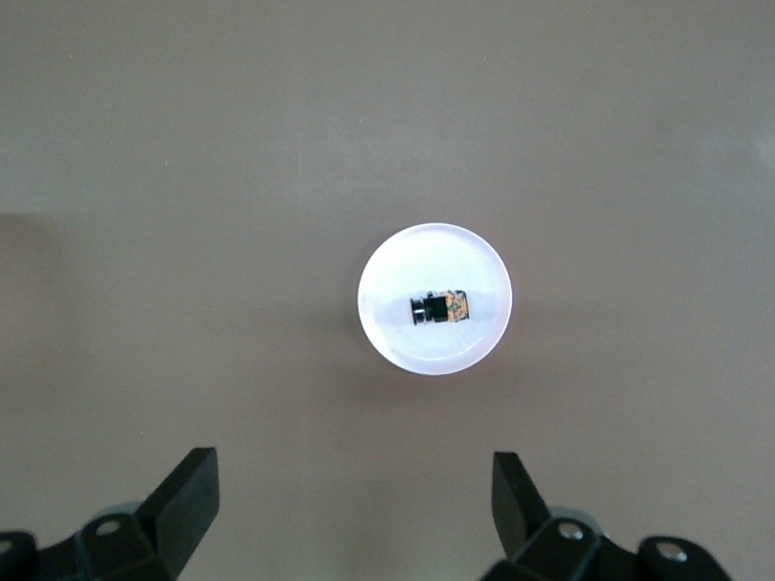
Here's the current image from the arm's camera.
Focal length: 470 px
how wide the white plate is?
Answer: roughly 0.184 metres
